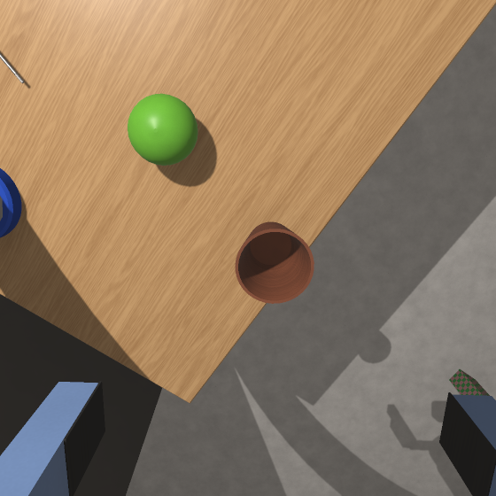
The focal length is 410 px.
<question>What's the along-axis gap between the gripper tips and the spot at (75, 136)?
A: 25.9 in
B: 13.2 in</question>
<answer>B</answer>
<question>what sideways move puts the gripper in line with the ball?
A: right by 3.4 in
B: left by 3.4 in</question>
<answer>B</answer>
<question>what correction lines the end effector up with the spot at (430, 41)? horizontal and vertical
A: right by 6.7 in / down by 6.9 in
B: right by 6.7 in / up by 6.9 in
C: left by 6.7 in / up by 6.9 in
D: left by 6.7 in / down by 6.9 in</question>
<answer>B</answer>
<question>Should the arm shift up or down, in the image from its camera, to be aimed at the ball?
A: down
B: up</question>
<answer>B</answer>
<question>how far to strafe and how far to raise or lower to aim at the spot at (307, 200)
A: left by 2.2 in / up by 0.6 in
B: right by 2.2 in / up by 0.6 in</question>
<answer>B</answer>
<question>Shift the hand to face the spot at (75, 136): how much over and up or down?
A: right by 7.6 in / down by 3.3 in
B: right by 7.6 in / up by 3.3 in
C: left by 7.6 in / down by 3.3 in
D: left by 7.6 in / up by 3.3 in</question>
<answer>D</answer>
<question>How far forward of the tool tip is the cup, along the tool axis?
A: 13.2 in
B: 28.1 in
C: 19.2 in</question>
<answer>A</answer>
<question>How far across, left or right, is the cup from the jaws?</question>
<answer>right by 0.8 in</answer>
